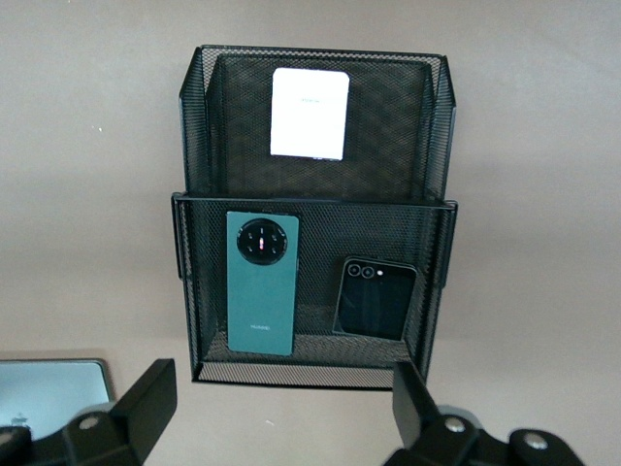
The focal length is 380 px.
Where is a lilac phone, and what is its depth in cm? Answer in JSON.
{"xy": [310, 113], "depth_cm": 38.6}
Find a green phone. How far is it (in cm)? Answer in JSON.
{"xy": [263, 283], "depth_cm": 36.5}
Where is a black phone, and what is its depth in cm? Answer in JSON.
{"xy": [374, 298], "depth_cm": 36.9}
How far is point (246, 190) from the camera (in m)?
0.48
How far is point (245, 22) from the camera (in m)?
0.42
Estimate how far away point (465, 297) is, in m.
0.52
